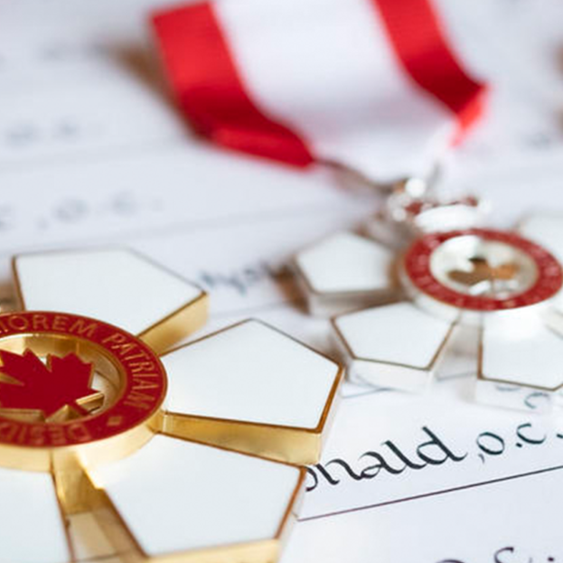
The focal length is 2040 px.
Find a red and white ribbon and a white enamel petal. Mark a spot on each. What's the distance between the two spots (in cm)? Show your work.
Red and white ribbon: at (322, 73), depth ≈ 25.3 cm
White enamel petal: at (197, 495), depth ≈ 17.6 cm
Difference in the image plane ≈ 4.6 cm
Depth difference = 25.3 − 17.6 = 7.7 cm
Total distance = √(difference in the image plane² + depth difference²) = √(4.6² + 7.7²) = 9.0 cm
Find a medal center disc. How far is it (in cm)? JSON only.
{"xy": [42, 388], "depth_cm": 18.2}
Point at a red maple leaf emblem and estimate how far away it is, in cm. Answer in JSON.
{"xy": [43, 386], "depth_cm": 18.2}
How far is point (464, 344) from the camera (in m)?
0.204
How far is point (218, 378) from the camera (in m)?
0.190
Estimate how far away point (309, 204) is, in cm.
23.3
